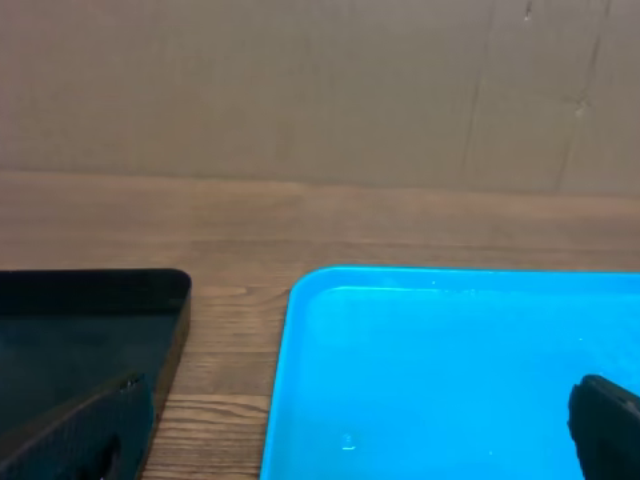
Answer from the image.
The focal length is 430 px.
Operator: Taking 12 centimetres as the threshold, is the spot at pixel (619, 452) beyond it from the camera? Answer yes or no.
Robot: No
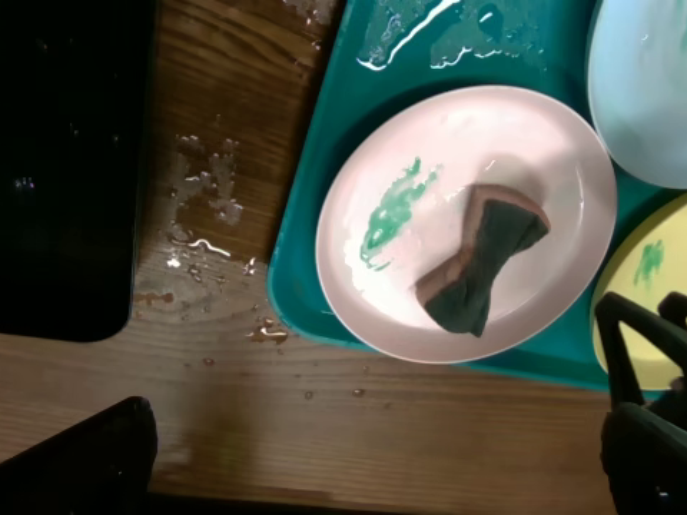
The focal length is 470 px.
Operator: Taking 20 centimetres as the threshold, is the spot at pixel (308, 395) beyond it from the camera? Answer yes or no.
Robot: Yes
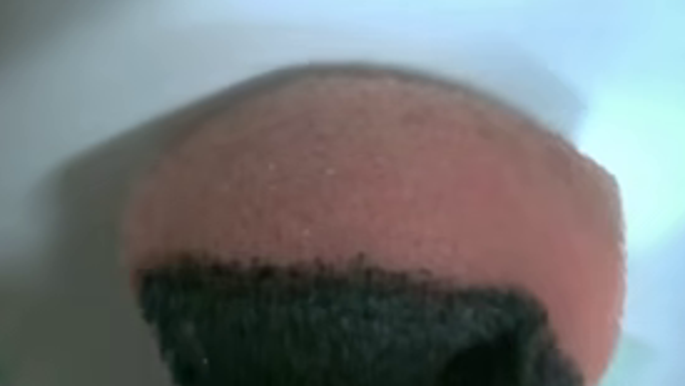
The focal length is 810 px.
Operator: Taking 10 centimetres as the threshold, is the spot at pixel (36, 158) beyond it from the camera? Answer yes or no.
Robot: No
